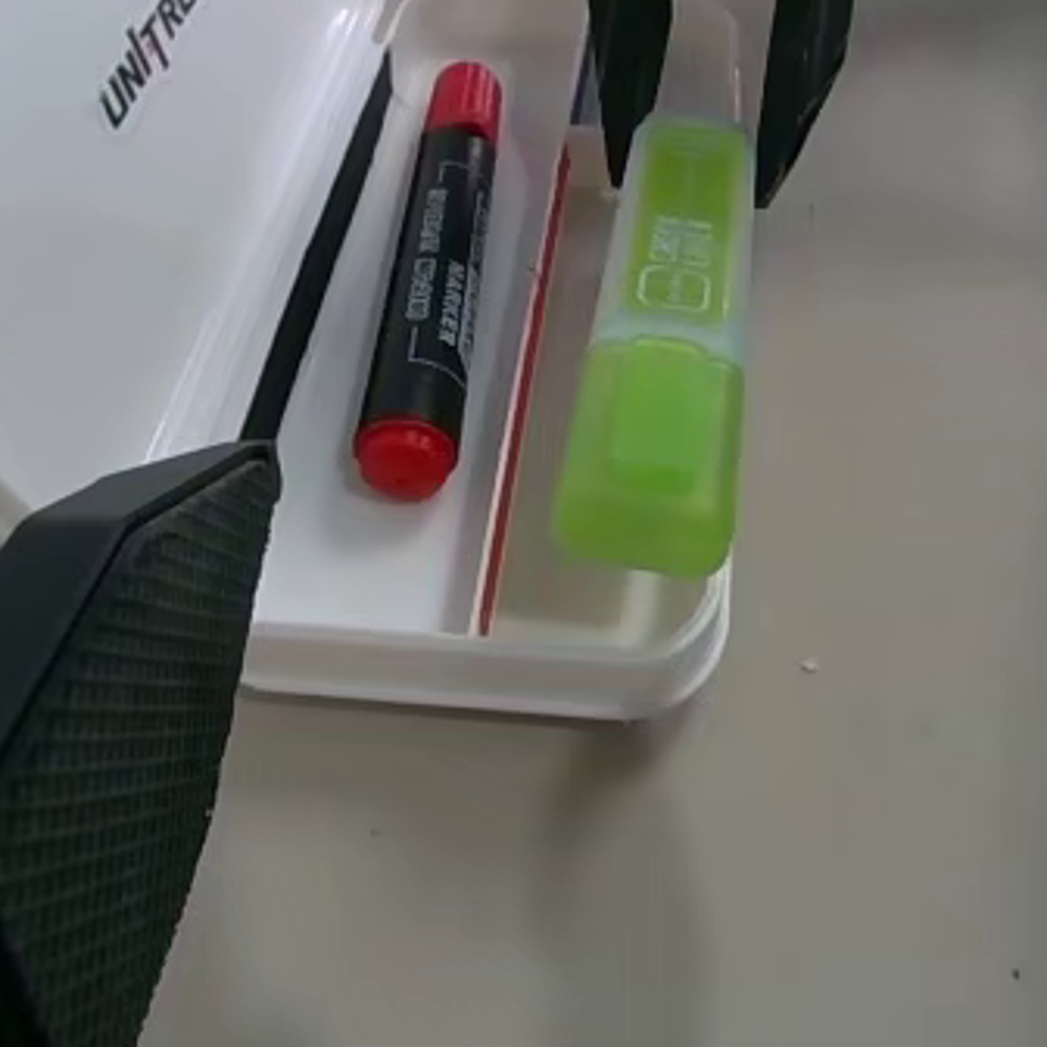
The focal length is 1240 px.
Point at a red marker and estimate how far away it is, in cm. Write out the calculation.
Location: (415, 394)
Edge pixels: (391, 274), (478, 287)
Apparent size = sqrt((478 - 391)^2 + (287 - 274)^2) = 88 px
Actual size: about 1.7 cm
Depth = focal length * actual size / apparent size = 1240 * 1.7 / 88 = 24.0 cm
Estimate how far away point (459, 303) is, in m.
0.239
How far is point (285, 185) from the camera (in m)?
0.271
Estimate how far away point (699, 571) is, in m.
0.167
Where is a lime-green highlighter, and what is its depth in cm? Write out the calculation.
Location: (659, 422)
Edge pixels: (593, 329), (740, 357)
Apparent size = sqrt((740 - 593)^2 + (357 - 329)^2) = 150 px
Actual size: about 2.2 cm
Depth = focal length * actual size / apparent size = 1240 * 2.2 / 150 = 18.2 cm
